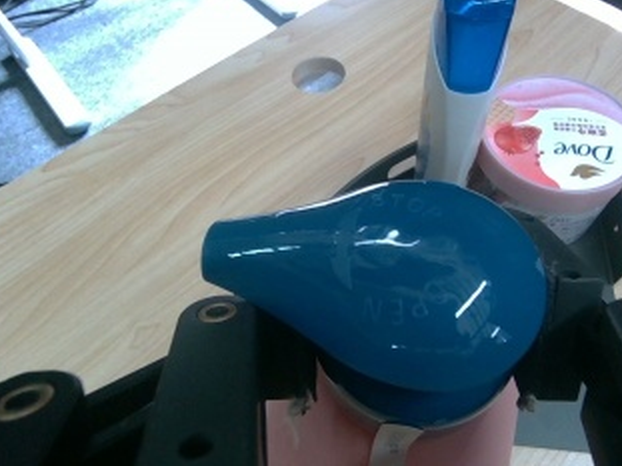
1. Ignore everything else; how wide is the glossy blue cap at (393, 269) in inches? A rough figure will do.
2
2. Out of the glossy blue cap at (393, 269) and the pink Dove jar, which one is the farther away?
pink Dove jar
